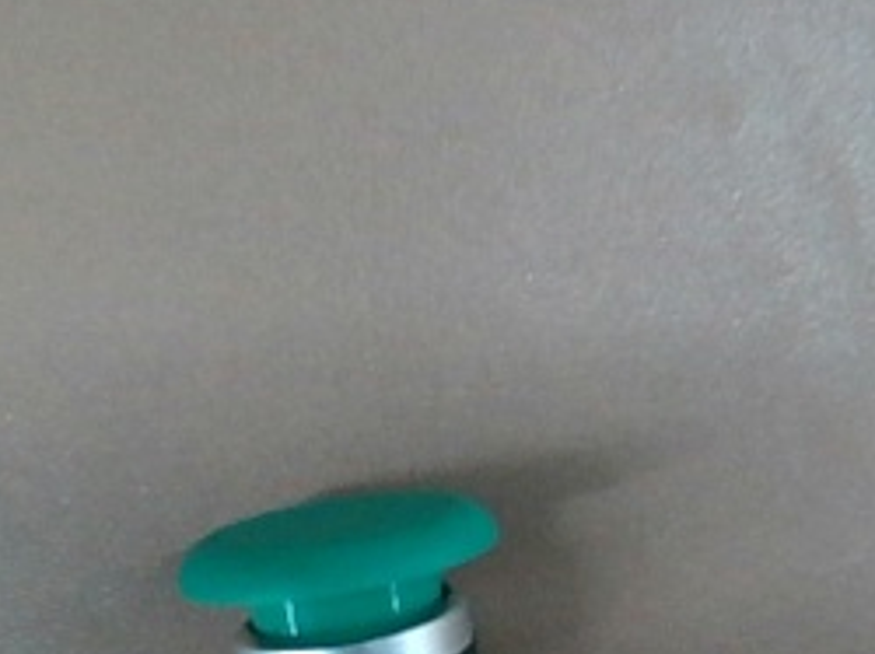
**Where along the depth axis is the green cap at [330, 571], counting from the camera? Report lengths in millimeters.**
163 mm.

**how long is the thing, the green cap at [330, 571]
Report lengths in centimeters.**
3.6 cm.

